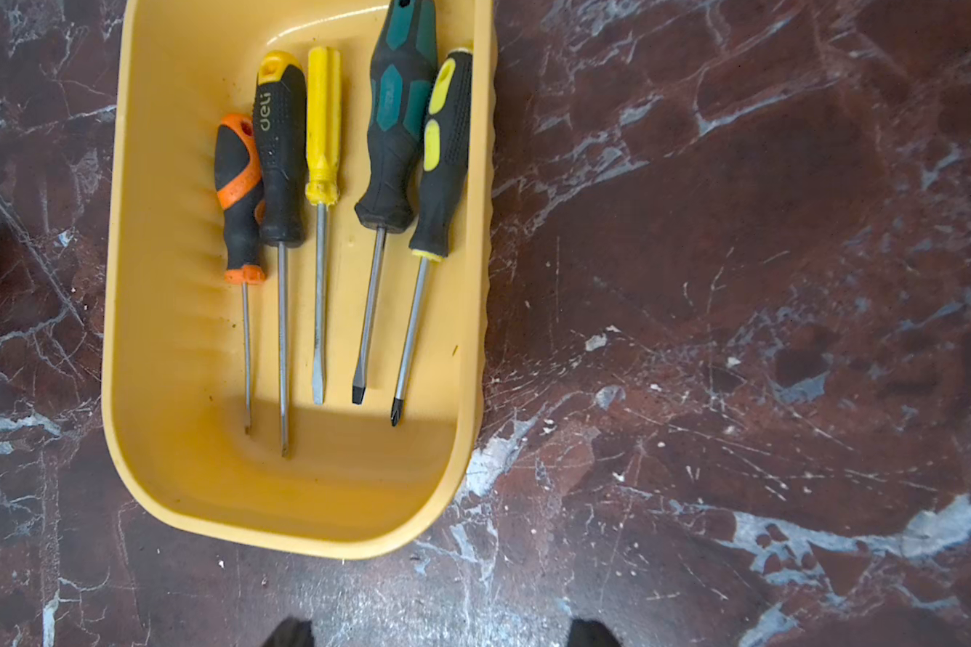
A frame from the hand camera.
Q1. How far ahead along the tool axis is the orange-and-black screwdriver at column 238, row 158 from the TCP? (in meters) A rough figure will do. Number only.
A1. 0.20

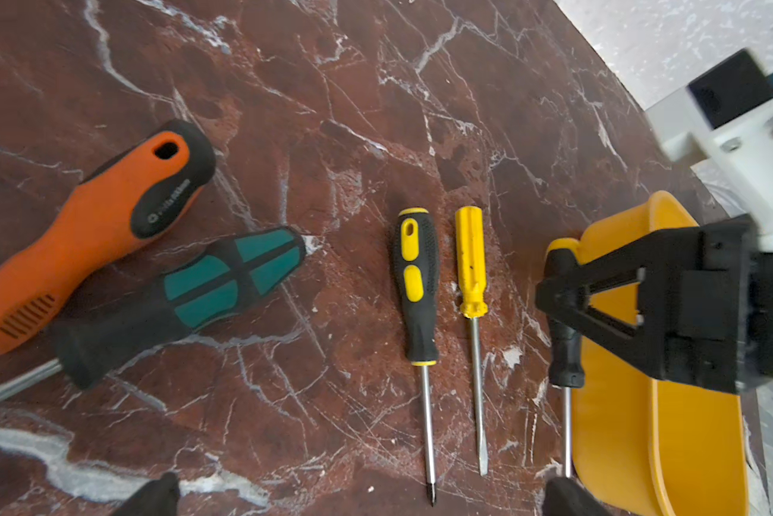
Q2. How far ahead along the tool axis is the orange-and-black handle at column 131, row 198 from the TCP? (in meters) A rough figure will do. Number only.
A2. 0.07

